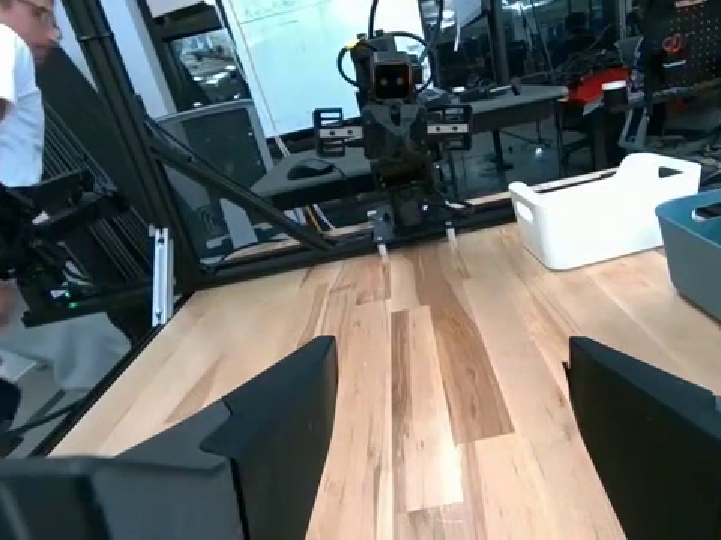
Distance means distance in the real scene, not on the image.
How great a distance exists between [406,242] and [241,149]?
4.934 feet

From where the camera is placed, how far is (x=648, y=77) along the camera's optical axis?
2020 mm

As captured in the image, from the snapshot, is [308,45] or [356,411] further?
[308,45]

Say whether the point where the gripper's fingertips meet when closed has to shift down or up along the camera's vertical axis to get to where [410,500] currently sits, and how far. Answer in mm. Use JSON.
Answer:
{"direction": "down", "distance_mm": 126}

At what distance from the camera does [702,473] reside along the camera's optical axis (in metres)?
0.059

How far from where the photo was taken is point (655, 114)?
2.853 metres

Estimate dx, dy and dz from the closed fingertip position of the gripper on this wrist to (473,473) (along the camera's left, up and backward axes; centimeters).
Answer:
(-5.1, -11.2, -19.9)

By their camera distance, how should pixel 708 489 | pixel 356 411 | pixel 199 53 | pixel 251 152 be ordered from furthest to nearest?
pixel 199 53
pixel 251 152
pixel 356 411
pixel 708 489

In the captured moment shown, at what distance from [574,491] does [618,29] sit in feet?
11.947

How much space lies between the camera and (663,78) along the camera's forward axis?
198.3 cm

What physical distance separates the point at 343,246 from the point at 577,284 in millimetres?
372

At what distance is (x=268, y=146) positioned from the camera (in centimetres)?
212.9

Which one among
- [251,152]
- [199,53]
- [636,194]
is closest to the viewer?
[636,194]

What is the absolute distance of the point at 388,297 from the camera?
593 millimetres

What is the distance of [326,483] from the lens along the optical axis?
335 mm

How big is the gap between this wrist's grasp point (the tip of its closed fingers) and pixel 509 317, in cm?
39.1

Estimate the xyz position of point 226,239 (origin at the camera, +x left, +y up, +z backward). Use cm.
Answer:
(56.1, 13.1, -213.3)

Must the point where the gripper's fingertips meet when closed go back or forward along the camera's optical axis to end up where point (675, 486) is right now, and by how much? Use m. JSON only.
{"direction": "back", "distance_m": 0.043}

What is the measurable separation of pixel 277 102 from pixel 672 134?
2.530 metres

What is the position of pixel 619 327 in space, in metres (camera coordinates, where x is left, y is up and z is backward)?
(-0.230, -0.051, -0.409)

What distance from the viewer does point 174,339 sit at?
642mm

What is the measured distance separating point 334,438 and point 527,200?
1.143ft

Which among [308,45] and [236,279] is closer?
[236,279]

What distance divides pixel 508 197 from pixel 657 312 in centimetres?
46.3

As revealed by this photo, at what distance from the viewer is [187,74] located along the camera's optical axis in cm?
361.3

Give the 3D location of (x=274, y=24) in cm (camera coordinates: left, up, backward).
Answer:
(53.2, 153.9, -310.8)
